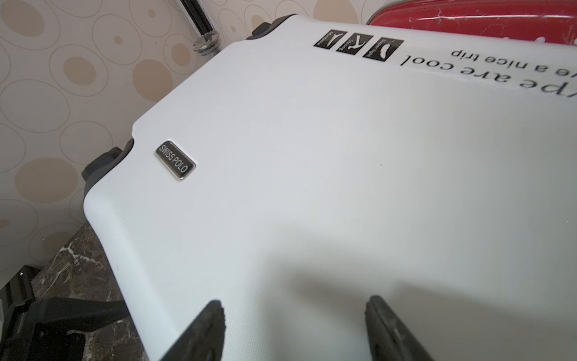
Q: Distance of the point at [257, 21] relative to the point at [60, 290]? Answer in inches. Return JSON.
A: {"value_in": 28.0}
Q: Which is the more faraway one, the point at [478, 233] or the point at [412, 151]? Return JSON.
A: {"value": "point at [412, 151]"}
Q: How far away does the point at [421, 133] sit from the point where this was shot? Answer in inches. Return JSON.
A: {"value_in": 5.3}
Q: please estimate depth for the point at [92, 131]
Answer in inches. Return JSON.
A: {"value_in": 24.2}
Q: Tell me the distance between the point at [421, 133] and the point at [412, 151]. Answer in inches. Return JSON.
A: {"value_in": 0.5}
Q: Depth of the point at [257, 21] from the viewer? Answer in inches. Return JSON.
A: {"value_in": 24.0}
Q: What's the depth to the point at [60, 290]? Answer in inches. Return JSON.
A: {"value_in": 20.0}
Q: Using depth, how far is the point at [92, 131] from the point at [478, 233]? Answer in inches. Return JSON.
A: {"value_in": 30.8}
